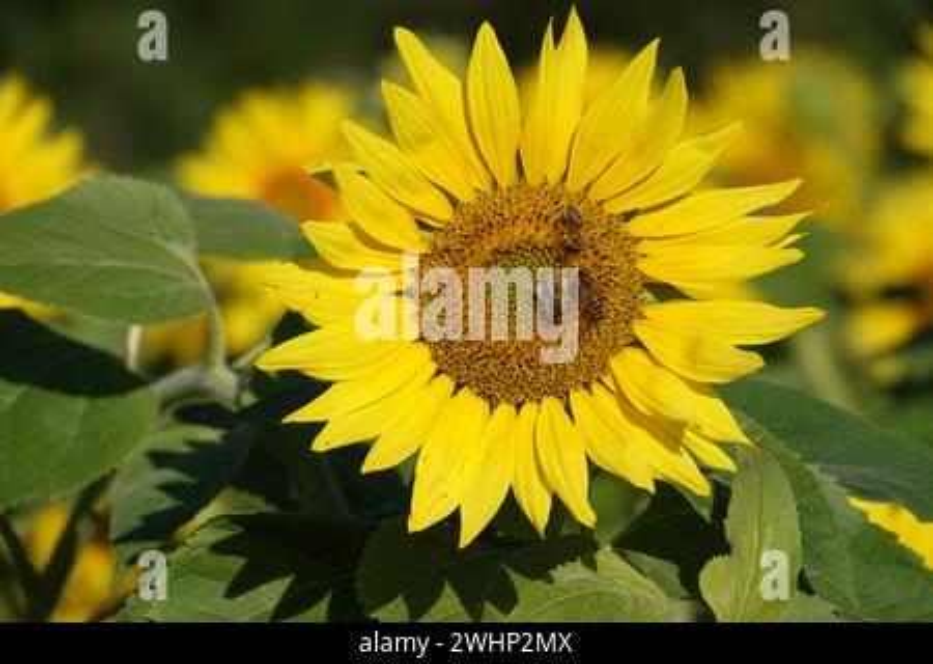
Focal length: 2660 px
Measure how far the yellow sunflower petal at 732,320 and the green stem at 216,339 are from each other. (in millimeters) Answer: They're about 212 millimetres apart.
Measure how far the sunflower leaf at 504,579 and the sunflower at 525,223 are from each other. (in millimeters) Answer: They're about 101 millimetres apart.
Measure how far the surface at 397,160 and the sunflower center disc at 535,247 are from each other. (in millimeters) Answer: They're about 46 millimetres apart.
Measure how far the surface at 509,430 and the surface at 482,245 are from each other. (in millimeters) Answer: They're about 55 millimetres apart.
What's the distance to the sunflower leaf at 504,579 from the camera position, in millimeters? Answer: Around 697 millimetres.
